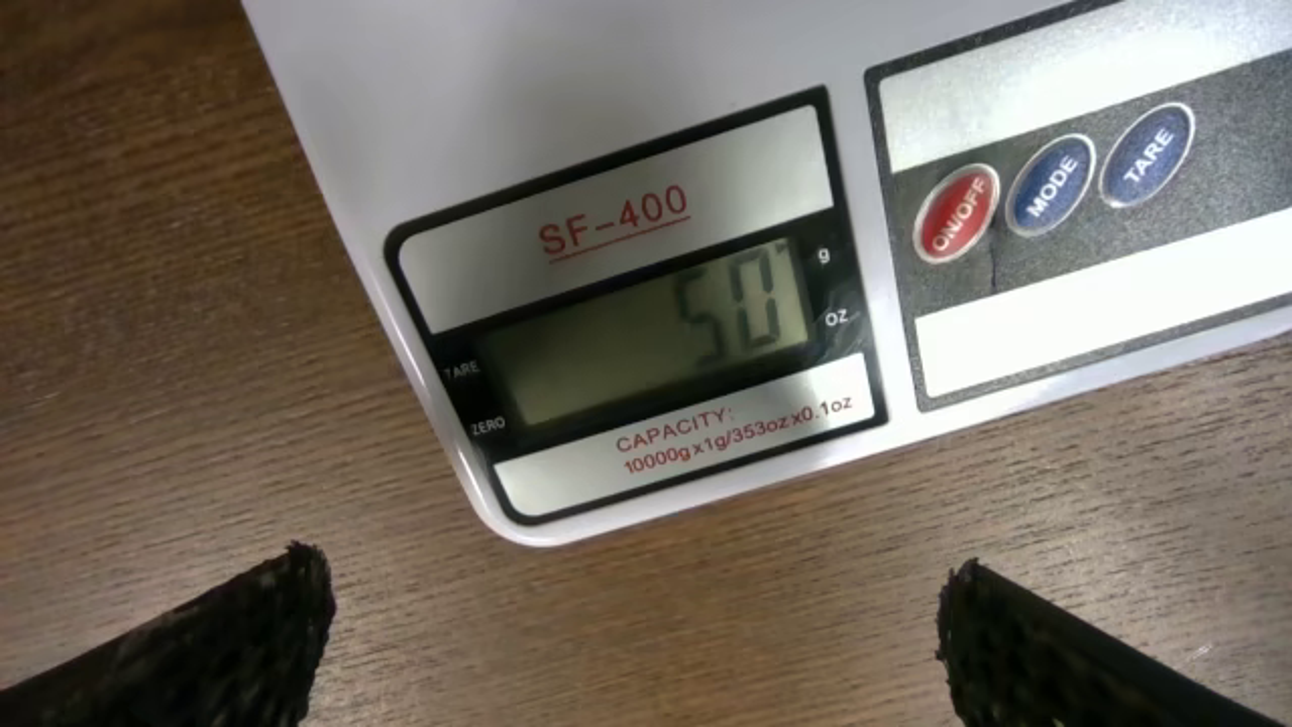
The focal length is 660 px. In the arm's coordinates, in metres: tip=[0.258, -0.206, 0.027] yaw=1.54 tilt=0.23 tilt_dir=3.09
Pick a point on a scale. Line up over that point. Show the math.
Scale: pixel (760, 241)
Going straight down, the gripper lands at: (641, 526)
Offset right in the image ≈ 0.017 m
Offset up in the image ≈ 0.050 m
Image right, in the arm's axes = (cos(yaw), sin(yaw)) = (cos(1.54), sin(1.54)) = (0.031, 1.000)
Image up, in the arm's axes = (-sin(yaw), cos(yaw)) = (-1.000, 0.031)
Move = offset right * image right + offset up * image up = 0.017 * (0.031, 1.000) + 0.050 * (-1.000, 0.031) = (-0.049, 0.019) m
Goal = tip + move = (0.258, -0.206) + (-0.049, 0.019) = (0.209, -0.187) m
Distance to move = sqrt((-0.049)^2 + 0.019^2) = 0.053 m
Already lined up (within 0.02 m)? 0.053 >= 0.02, so no
